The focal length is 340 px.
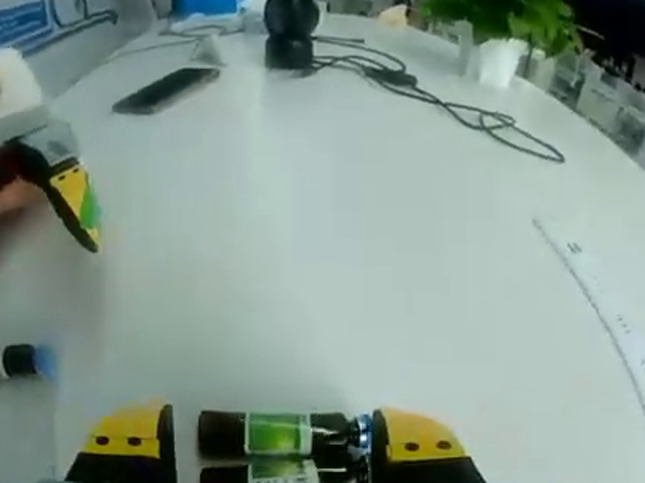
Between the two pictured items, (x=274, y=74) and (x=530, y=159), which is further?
(x=274, y=74)

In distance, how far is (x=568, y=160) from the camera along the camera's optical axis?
1.311ft

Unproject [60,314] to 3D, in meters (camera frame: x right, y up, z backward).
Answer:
(-0.149, -0.042, -0.148)

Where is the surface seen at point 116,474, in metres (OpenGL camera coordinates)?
(-0.048, -0.057, -0.056)

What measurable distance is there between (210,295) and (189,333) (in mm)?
26

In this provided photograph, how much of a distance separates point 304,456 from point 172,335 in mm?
90

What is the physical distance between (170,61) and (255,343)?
2.035 feet

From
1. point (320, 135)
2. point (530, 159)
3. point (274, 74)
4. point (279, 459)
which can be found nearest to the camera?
point (279, 459)

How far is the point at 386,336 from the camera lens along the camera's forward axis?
169 mm

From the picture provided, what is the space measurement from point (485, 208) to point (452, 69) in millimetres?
593

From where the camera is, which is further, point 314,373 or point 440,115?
point 440,115

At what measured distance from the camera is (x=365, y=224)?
0.232m

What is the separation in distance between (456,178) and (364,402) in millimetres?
230

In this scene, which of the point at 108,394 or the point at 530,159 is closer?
the point at 108,394

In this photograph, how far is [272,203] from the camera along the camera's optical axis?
0.239 meters

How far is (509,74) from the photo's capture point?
2.063ft

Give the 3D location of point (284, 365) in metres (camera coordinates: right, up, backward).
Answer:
(-0.017, -0.058, -0.151)

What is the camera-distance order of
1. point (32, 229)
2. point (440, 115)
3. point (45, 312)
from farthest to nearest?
point (440, 115) > point (32, 229) > point (45, 312)

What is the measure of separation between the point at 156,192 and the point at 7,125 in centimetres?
13.1

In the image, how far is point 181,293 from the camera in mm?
173

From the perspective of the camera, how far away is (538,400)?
144mm

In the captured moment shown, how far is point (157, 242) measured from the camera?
199mm

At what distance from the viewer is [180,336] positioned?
154mm
